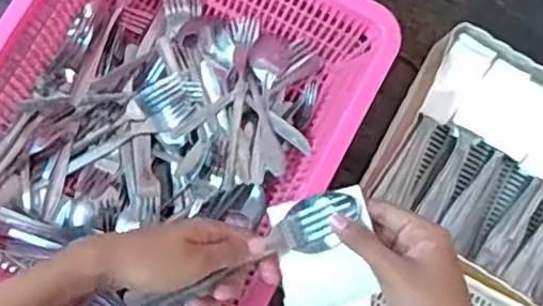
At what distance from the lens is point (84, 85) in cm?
58.9

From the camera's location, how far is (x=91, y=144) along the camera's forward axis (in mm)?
606

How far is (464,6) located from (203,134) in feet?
1.047

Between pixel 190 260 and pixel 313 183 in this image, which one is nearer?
pixel 190 260

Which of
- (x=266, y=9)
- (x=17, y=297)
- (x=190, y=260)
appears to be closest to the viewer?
(x=17, y=297)

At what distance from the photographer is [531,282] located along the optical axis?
0.672 meters

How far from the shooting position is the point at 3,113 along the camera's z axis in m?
0.583

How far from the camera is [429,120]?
67.6 cm

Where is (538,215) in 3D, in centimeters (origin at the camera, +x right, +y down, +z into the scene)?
(24.9, 5.8, 67.5)

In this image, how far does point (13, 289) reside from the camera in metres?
0.398

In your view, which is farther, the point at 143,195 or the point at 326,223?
the point at 143,195

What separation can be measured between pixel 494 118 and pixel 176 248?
37.7cm

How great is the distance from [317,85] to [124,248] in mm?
307

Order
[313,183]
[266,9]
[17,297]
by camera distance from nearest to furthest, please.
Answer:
1. [17,297]
2. [313,183]
3. [266,9]

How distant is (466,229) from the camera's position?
0.677 m

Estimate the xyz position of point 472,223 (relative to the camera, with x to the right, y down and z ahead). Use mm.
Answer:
(192, 67, 680)

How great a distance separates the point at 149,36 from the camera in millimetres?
643

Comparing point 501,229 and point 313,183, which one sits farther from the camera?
point 501,229

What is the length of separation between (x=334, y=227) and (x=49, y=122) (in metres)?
0.283

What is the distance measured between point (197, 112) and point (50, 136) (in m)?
0.140

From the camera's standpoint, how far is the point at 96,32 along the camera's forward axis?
0.618 m

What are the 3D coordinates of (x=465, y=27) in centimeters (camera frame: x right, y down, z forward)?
(18.4, -12.3, 66.6)

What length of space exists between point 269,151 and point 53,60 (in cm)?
22.4
